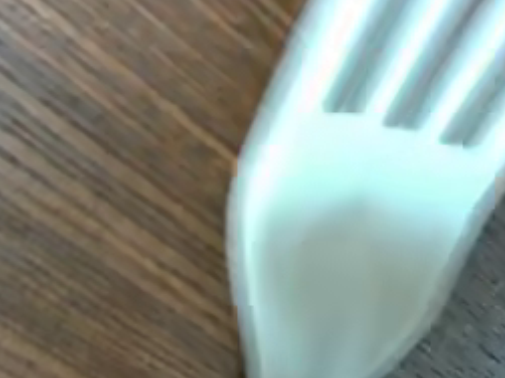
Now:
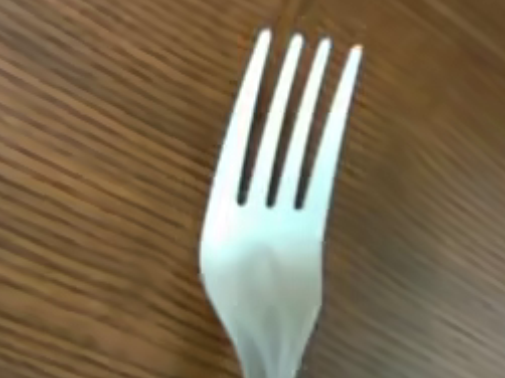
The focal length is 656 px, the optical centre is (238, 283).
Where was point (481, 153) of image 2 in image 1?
out of view
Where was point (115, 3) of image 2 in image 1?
out of view
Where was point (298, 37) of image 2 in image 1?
out of view
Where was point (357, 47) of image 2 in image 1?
out of view
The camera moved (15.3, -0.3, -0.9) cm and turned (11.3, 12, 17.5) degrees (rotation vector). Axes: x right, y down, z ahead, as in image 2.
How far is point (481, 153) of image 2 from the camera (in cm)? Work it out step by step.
Same point in image 1: out of view, so can't triangulate
Depth by eye ≈ 15.0 cm
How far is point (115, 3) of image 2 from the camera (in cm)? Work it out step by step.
Same point in image 1: out of view, so can't triangulate
Depth by eye ≈ 11.9 cm
